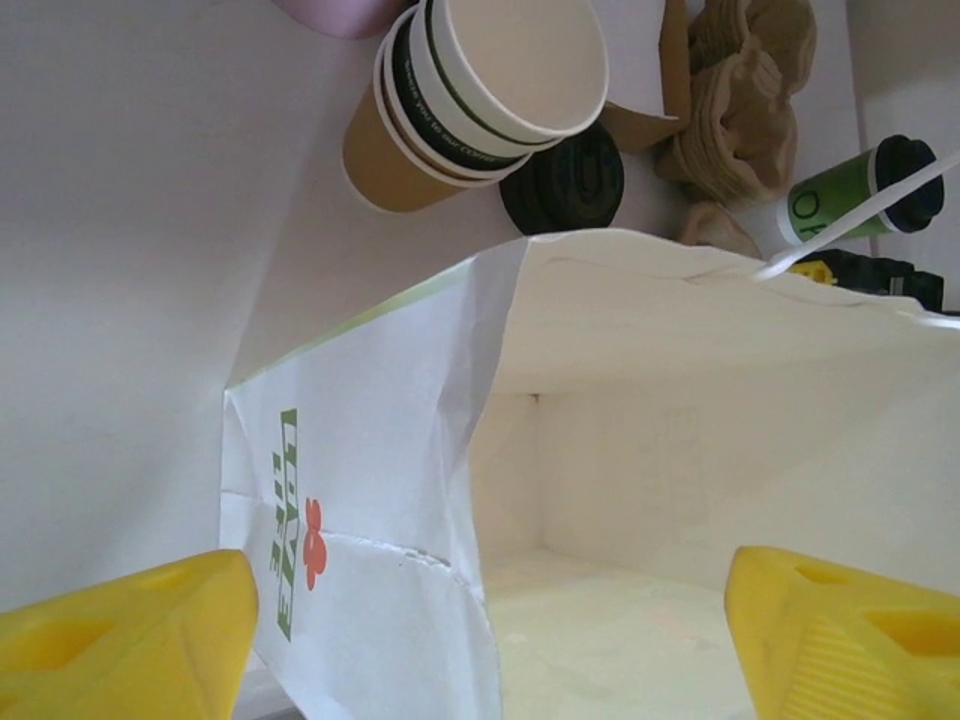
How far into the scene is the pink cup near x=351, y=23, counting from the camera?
About 35.1 centimetres

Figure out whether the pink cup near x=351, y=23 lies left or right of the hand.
Left

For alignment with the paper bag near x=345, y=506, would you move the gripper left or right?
Left

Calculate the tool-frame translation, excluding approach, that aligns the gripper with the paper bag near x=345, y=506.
Left by 3.7 centimetres / down by 2.8 centimetres

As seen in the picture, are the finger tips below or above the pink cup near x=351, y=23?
Below

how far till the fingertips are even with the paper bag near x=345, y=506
About 5.1 centimetres

